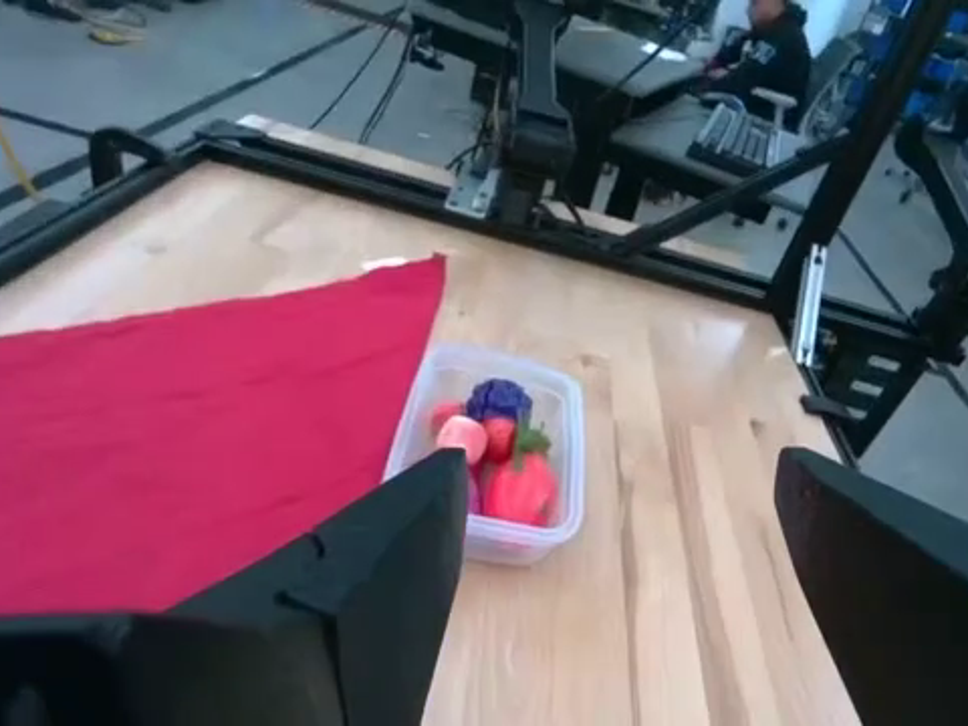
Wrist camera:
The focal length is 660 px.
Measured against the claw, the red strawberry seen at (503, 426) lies left.
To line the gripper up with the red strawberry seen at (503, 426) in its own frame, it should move 55 mm to the left and 133 mm down.
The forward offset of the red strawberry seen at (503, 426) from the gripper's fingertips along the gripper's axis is 307 mm.
